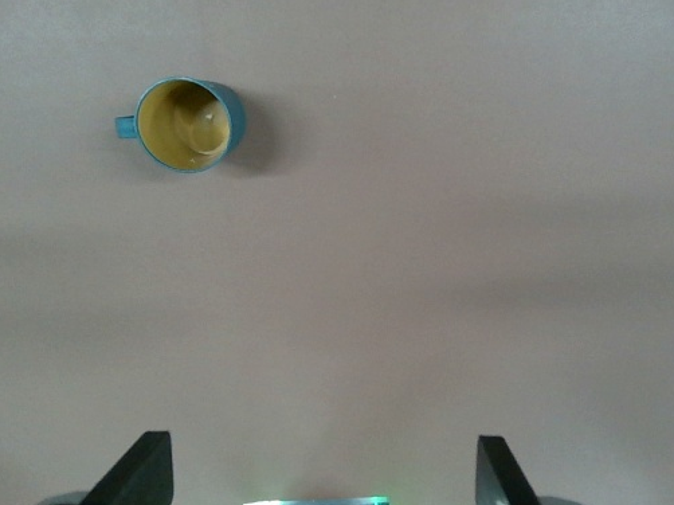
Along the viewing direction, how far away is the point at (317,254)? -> 59.1cm
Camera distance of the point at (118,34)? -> 52.2cm
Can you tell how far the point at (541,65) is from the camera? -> 52.4cm
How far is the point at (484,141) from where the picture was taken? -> 54.9cm
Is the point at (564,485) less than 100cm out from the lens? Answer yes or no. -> yes
